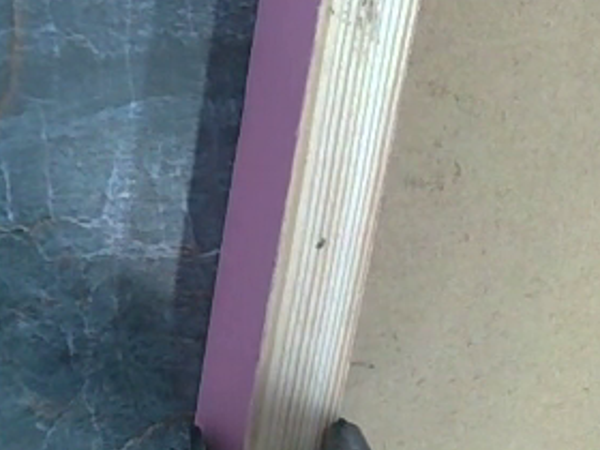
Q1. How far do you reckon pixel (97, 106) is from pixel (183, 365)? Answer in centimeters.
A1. 4.3 cm

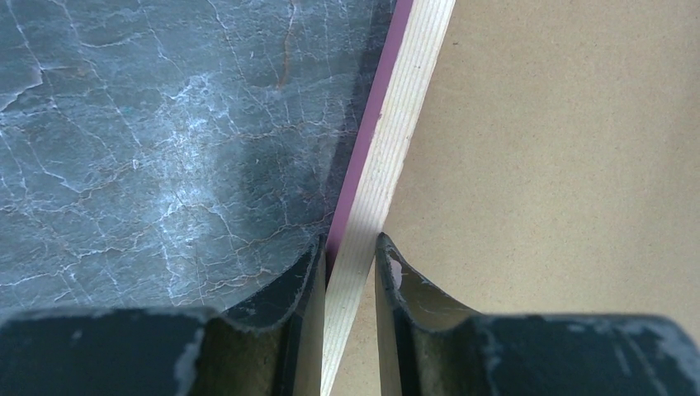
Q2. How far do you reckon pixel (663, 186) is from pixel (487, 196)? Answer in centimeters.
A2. 11.4 cm

